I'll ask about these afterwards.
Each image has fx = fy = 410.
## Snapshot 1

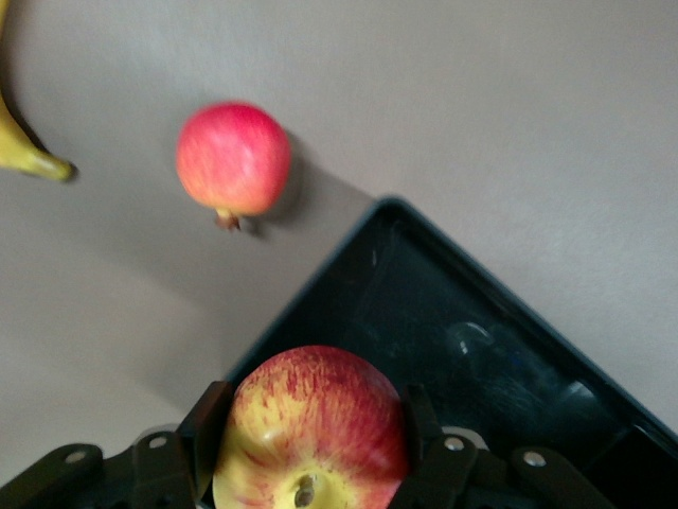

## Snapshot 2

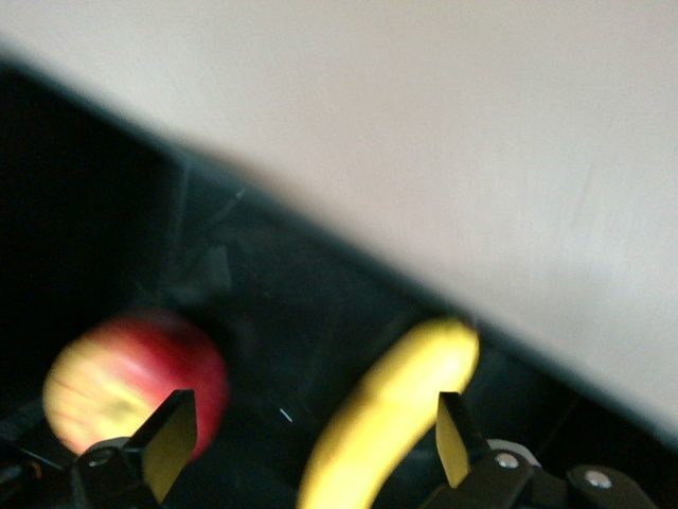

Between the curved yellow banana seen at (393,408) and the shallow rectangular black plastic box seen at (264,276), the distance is 4.0 inches.
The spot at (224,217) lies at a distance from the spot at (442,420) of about 6.3 inches.
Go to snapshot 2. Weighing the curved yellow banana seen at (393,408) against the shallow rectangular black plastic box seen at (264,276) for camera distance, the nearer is the curved yellow banana.
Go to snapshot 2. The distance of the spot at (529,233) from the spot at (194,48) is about 8.3 inches.
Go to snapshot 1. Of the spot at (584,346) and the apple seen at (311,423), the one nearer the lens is the apple seen at (311,423).
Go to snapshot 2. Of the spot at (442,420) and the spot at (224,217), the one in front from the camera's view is the spot at (442,420).
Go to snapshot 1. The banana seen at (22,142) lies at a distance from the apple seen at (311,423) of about 13.2 inches.
